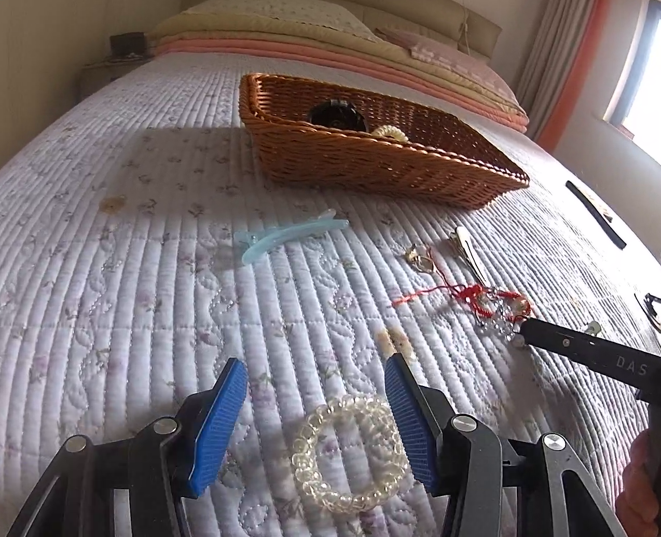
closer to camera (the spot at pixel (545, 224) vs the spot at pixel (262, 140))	The spot at pixel (262, 140)
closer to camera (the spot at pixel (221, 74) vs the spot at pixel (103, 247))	The spot at pixel (103, 247)
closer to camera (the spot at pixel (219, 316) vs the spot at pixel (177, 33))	The spot at pixel (219, 316)
